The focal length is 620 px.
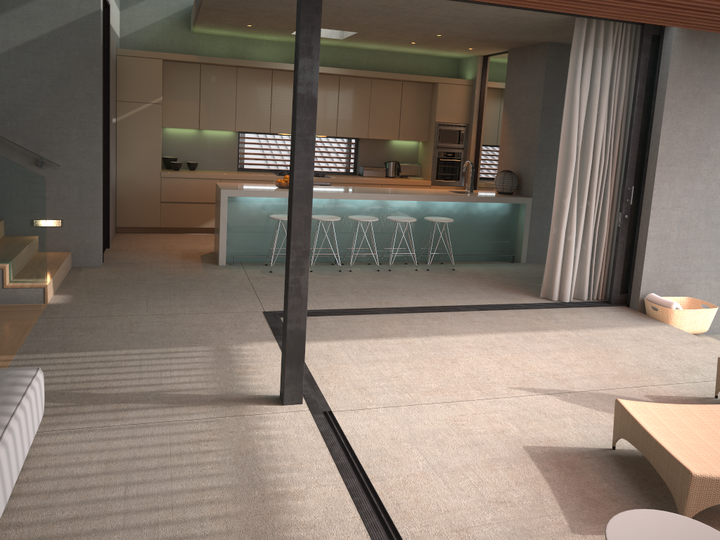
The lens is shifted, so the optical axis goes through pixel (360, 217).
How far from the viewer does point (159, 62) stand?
341 inches

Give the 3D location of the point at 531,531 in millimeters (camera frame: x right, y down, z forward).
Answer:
(762, 1394, 2765)

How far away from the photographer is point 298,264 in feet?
12.1

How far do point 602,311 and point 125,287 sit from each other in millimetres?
4835

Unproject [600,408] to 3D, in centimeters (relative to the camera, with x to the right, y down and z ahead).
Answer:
(158, 125, 408)

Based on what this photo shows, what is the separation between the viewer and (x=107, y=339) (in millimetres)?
4727

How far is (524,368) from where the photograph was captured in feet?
15.5

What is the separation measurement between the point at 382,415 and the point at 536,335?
2232mm

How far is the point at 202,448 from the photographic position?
3253 millimetres

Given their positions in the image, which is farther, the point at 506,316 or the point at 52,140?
the point at 52,140

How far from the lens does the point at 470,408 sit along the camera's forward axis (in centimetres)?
395

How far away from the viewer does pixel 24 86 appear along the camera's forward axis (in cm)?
643

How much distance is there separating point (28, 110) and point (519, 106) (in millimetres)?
6143

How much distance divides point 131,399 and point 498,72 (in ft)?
29.0

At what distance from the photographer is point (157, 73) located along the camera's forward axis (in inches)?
341

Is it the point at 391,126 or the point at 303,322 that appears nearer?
the point at 303,322

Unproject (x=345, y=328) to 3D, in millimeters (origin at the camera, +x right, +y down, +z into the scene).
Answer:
(-125, 958, 5371)

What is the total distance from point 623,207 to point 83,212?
577 cm

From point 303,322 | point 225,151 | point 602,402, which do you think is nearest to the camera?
point 303,322

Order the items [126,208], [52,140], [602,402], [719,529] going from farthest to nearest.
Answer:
[126,208] > [52,140] > [602,402] > [719,529]

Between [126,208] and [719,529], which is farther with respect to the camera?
[126,208]

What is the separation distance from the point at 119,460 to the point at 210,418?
60 centimetres

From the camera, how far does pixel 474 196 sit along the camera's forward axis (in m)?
8.14
